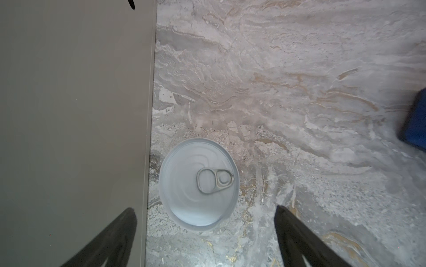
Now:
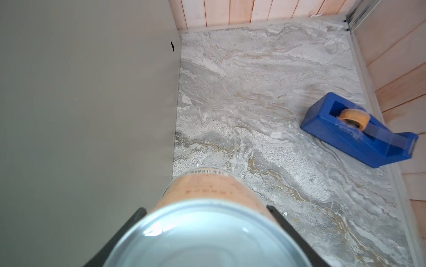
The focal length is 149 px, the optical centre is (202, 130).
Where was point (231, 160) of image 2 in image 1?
[251, 209]
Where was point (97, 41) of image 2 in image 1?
out of view
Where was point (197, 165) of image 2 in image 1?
[188, 218]
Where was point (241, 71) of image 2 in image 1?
[261, 35]
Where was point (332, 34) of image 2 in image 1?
out of view
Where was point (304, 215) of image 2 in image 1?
out of view
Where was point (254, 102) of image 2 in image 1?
[290, 90]
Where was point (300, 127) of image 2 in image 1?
[398, 137]
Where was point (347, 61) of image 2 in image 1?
out of view
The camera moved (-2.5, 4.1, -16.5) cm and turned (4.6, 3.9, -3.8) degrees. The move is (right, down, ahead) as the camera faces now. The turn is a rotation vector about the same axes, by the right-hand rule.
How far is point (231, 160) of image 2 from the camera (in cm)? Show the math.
Match in image 1: (251, 209)
Lens distortion: small, but non-square pixels can throw off triangulation
Depth ≈ 33.6 cm
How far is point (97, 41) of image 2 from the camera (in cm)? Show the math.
Match in image 1: out of view, so can't triangulate
Depth ≈ 14.0 cm
